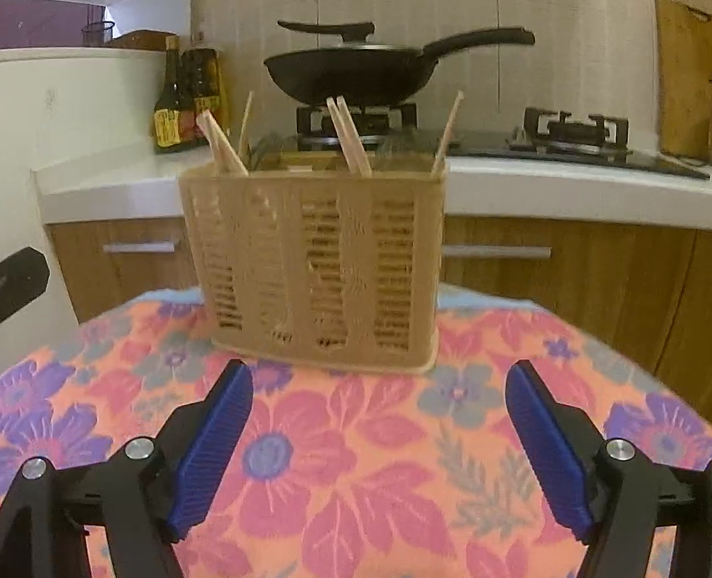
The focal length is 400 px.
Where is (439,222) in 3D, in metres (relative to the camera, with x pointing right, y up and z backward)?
(0.050, 0.040, -0.236)

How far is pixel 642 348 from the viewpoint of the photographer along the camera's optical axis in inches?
19.03

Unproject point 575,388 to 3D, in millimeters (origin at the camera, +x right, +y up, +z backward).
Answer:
(157, -74, -253)

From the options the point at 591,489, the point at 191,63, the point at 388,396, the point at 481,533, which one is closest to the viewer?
the point at 591,489

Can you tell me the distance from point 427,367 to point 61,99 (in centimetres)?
74.2

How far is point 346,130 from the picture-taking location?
0.669 feet

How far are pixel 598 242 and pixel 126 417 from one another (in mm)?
514

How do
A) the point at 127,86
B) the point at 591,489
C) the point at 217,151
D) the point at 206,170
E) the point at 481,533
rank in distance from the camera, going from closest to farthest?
the point at 591,489, the point at 481,533, the point at 217,151, the point at 206,170, the point at 127,86

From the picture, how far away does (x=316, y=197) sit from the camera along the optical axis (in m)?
0.236

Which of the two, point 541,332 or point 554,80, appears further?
point 554,80

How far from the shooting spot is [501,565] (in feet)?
0.494

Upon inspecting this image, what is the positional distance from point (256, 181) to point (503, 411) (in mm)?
217

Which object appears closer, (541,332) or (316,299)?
(316,299)

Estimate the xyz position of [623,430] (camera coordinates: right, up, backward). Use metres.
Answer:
(0.173, -0.096, -0.210)

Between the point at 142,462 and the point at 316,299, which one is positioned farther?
the point at 316,299

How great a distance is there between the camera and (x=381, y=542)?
17.1cm

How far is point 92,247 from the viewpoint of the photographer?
541 millimetres

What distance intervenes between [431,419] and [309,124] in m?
0.639

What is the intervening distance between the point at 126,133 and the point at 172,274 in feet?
1.397

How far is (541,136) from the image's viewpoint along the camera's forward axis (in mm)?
643

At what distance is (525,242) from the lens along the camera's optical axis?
0.436 metres

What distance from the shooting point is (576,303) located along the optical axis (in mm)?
467

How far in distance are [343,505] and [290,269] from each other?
0.151m
